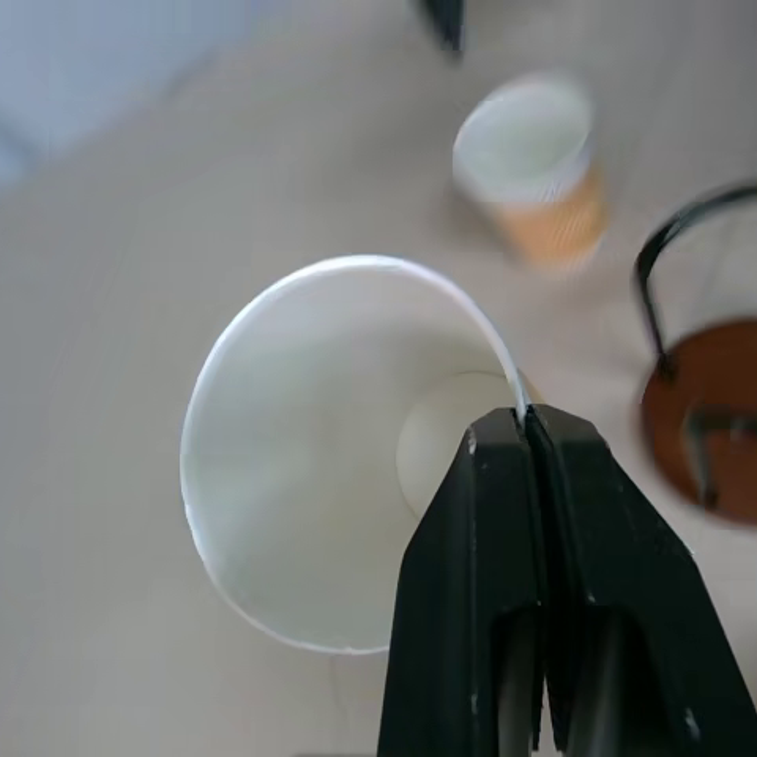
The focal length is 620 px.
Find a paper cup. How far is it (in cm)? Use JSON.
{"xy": [331, 402], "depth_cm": 14.9}
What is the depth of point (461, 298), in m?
0.102
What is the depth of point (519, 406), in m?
0.094
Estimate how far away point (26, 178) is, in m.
0.765
